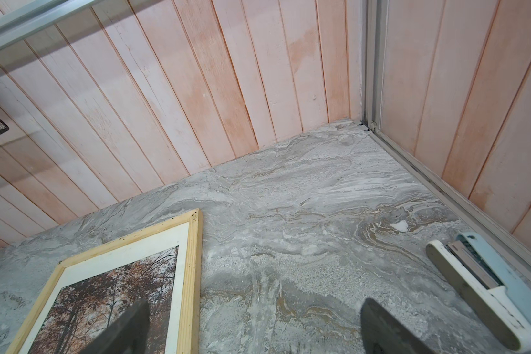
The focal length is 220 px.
(1) In gripper-forward terms, how far away is the pale stapler @ column 492, row 292 from the tips? Give it in cm. Use a full sentence.
Solution: Along the gripper's pointing direction, the pale stapler @ column 492, row 292 lies ahead of the fingertips by 7.7 cm.
(2) Left or right of the claw is the pale stapler @ column 492, row 292? Use a full sentence.
Solution: The lateral correction needed for the pale stapler @ column 492, row 292 is to the right.
